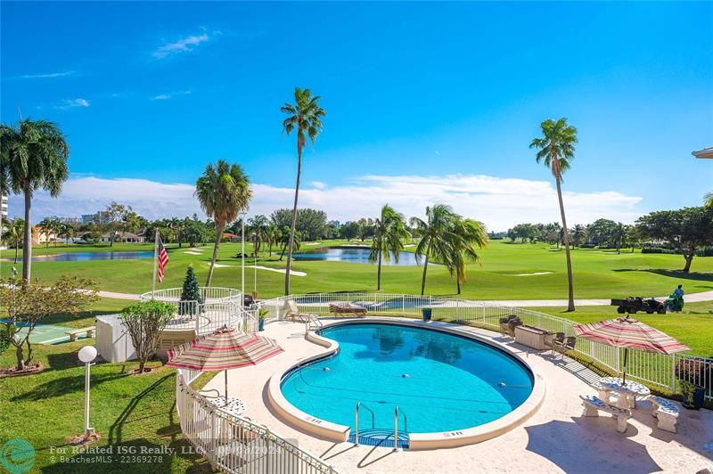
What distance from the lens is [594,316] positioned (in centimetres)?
1994

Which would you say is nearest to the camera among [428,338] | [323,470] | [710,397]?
[323,470]

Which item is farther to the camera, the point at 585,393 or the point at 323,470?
the point at 585,393

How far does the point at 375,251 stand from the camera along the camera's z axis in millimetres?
34844

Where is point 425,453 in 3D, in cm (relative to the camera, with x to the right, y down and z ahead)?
(146, 456, 779)

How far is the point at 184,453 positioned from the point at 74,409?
4076 millimetres

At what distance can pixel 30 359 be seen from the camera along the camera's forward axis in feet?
39.5

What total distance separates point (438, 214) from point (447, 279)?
12.3 meters

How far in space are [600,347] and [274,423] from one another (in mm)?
11594

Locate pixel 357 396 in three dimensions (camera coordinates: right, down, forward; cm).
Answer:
(4, 507, 1171)

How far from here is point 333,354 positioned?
15812 mm

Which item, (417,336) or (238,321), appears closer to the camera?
(238,321)

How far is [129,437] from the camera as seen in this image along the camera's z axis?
8.02m

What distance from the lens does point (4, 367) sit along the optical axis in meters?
11.9

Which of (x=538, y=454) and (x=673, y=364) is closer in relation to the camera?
(x=538, y=454)

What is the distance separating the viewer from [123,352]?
1322cm

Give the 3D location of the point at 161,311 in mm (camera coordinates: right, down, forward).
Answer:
(-6404, 2447, 12148)

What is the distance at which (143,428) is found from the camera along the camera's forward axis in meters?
8.49

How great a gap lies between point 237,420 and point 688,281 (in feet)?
170

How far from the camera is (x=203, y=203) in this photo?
2555 centimetres

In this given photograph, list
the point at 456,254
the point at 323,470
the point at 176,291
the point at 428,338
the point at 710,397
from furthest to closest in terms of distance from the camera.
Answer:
1. the point at 456,254
2. the point at 176,291
3. the point at 428,338
4. the point at 710,397
5. the point at 323,470

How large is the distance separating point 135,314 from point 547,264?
6257cm

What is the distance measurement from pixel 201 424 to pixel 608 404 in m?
9.19
